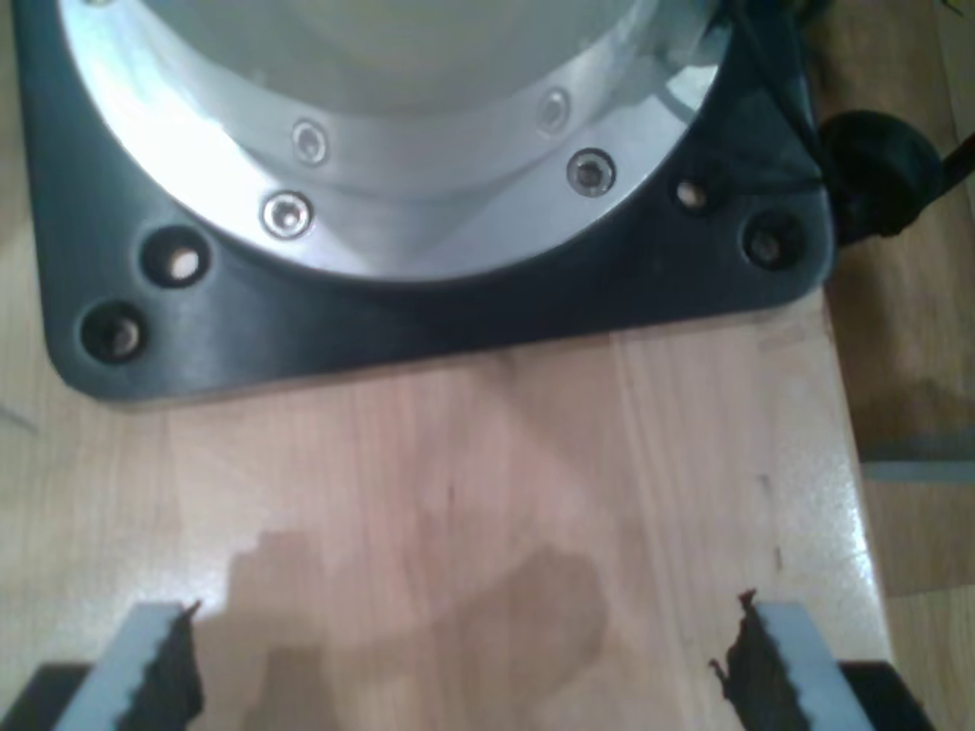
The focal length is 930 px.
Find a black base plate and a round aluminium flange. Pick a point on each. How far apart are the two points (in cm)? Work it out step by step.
Black base plate: pixel (259, 320), depth ≈ 17.2 cm
Round aluminium flange: pixel (428, 174), depth ≈ 11.9 cm
Gap in the image plane ≈ 3.8 cm
Depth gap = 17.2 - 11.9 = 5.3 cm
Distance = √(gap in the image plane² + depth gap²) = √(3.8² + 5.3²) = 6.5 cm
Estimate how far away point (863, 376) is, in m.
0.94
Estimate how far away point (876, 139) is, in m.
0.17
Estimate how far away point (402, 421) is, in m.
0.18
